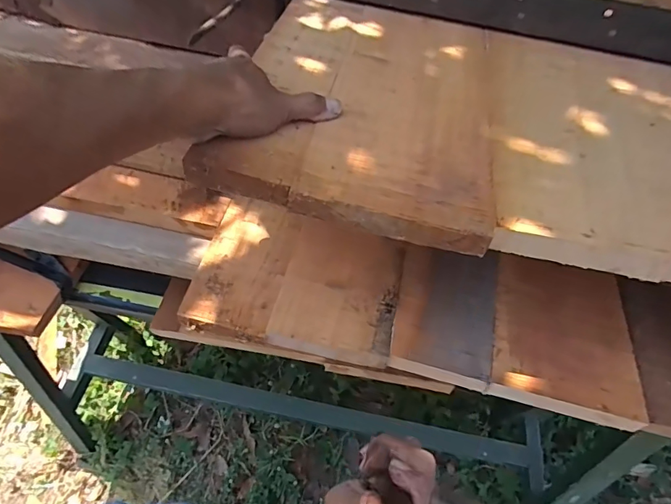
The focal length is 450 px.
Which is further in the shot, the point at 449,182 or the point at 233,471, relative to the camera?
the point at 233,471

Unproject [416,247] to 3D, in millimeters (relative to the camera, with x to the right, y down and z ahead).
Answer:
(91, -3, 508)

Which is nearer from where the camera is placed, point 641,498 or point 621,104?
point 621,104

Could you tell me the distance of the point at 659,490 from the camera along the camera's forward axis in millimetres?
1269

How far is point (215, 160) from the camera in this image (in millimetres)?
337

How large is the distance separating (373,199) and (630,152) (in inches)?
9.67

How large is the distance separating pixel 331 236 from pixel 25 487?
1.339 meters

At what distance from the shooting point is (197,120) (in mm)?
307

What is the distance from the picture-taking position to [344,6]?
55.5cm

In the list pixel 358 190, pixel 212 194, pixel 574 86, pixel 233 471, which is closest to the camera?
pixel 358 190

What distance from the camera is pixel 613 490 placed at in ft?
4.122

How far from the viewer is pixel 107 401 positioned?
4.306 feet

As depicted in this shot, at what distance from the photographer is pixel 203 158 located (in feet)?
1.102

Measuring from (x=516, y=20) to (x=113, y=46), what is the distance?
448 millimetres

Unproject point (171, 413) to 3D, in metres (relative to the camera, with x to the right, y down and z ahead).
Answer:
(-0.502, 0.497, 1.321)

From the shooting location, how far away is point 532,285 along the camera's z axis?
48.9 cm

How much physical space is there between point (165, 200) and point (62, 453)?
1.158 meters

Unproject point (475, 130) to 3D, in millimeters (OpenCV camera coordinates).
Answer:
(120, -103, 402)

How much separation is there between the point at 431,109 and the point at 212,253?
0.260 meters

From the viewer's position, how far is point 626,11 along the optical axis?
564 millimetres

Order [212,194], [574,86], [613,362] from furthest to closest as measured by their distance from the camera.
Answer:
[212,194], [574,86], [613,362]

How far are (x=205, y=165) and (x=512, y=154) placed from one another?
0.246m

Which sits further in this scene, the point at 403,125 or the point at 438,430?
the point at 438,430
